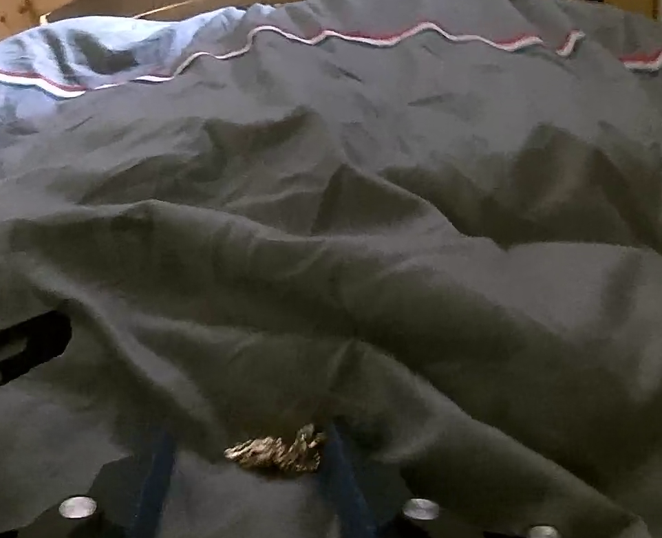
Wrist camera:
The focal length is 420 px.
The offset in depth of the surface at (45, 122) relative to the surface at (505, 138) is 0.139 m.
The distance from the camera to the surface at (92, 212) is 0.161 m.
From the surface at (92, 212) to the surface at (299, 500) it is 0.142 m.
The 3D distance between the surface at (45, 122) and the surface at (505, 138) comes to 0.383 m.
Seen from the camera, the surface at (185, 338) lies at a depth of 0.135 m.
Relative to the camera, the surface at (299, 500) sits at a depth of 0.102 m.
Along the camera's viewing axis, the surface at (577, 144) is 0.175 m out.
From the lens, the surface at (533, 536) is about 0.066 m away.
